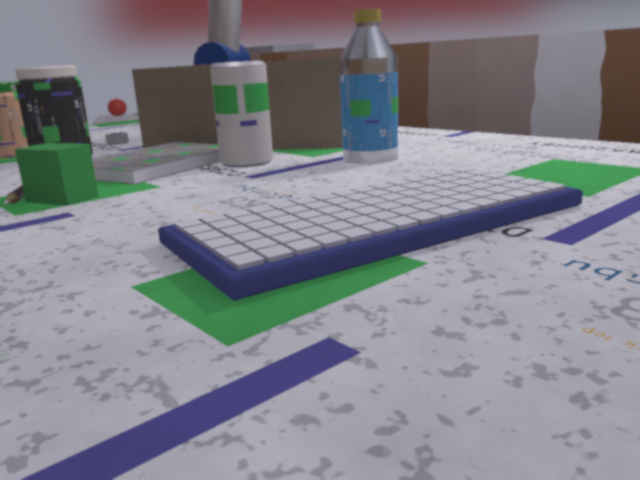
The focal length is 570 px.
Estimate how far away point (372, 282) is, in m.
0.33
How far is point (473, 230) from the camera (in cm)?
39.6
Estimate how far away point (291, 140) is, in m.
0.81
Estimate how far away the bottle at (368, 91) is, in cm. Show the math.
Real size ≈ 17.1 cm
Endpoints: (366, 9), (371, 163)
Apparent size = √((371 - 366)² + (163 - 9)²) = 154 px
Distance from the camera = focal length × real size / apparent size = 570 × 17.1 / 154 = 63.3 cm
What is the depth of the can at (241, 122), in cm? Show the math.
Real size ≈ 12.0 cm
Endpoints: (237, 62), (245, 167)
Apparent size = √((245 - 237)² + (167 - 62)²) = 105 px
Distance from the camera = focal length × real size / apparent size = 570 × 12.0 / 105 = 65.1 cm
